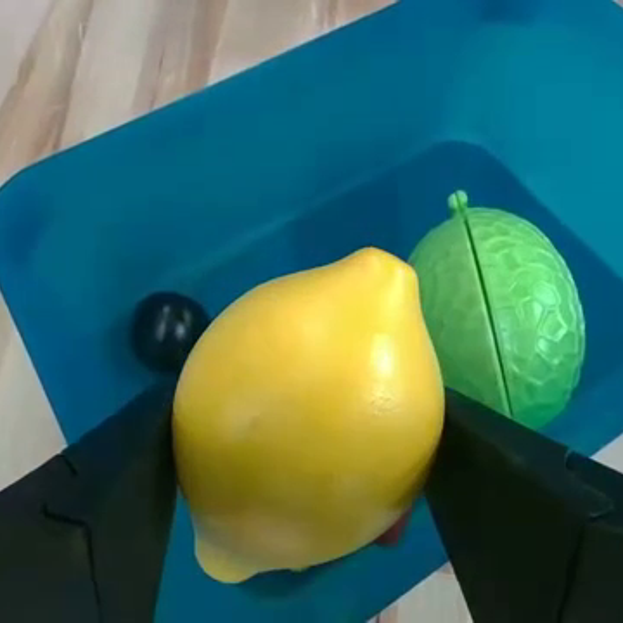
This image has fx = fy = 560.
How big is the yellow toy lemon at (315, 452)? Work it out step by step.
Actual size ≈ 4.5 cm
Endpoints: (272, 281), (341, 556)
Size in pixels = √((341 - 272)² + (556 - 281)²) = 284 px
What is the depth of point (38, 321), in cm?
13.6
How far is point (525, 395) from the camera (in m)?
0.136
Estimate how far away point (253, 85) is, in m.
0.155
